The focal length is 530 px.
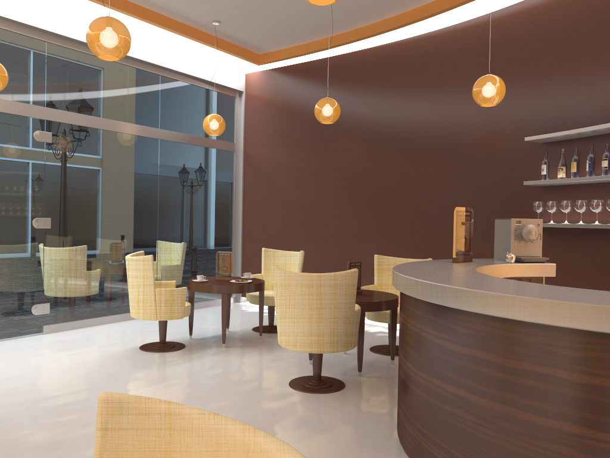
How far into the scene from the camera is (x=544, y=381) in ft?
6.98

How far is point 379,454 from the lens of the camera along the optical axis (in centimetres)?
317

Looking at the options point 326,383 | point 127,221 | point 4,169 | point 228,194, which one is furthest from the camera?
point 228,194

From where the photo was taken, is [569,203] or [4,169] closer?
[569,203]

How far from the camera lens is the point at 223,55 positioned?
806 cm

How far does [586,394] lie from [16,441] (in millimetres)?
3167

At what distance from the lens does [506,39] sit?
5848 mm

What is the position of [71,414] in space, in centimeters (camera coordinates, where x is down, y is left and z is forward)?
(130, 164, 370)

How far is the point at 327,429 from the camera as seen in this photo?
354cm

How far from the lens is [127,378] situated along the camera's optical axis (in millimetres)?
4559

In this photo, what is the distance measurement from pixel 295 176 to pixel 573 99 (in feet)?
13.4

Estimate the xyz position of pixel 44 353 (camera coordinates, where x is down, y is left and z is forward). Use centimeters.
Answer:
(125, 262, 531)

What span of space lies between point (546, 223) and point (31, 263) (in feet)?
18.3

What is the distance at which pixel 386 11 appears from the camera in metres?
6.54

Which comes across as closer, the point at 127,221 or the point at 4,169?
the point at 4,169

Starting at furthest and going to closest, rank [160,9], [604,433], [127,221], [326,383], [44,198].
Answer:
[127,221] > [160,9] > [44,198] > [326,383] > [604,433]

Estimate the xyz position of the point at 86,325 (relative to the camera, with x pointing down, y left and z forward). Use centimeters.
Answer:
(120, 274, 660)

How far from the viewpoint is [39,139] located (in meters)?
6.07

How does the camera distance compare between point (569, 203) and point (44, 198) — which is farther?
point (44, 198)

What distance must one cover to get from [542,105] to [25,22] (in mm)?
5641

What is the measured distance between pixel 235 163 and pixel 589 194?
17.7ft

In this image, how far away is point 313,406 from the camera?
396cm

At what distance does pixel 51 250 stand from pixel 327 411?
4.08m
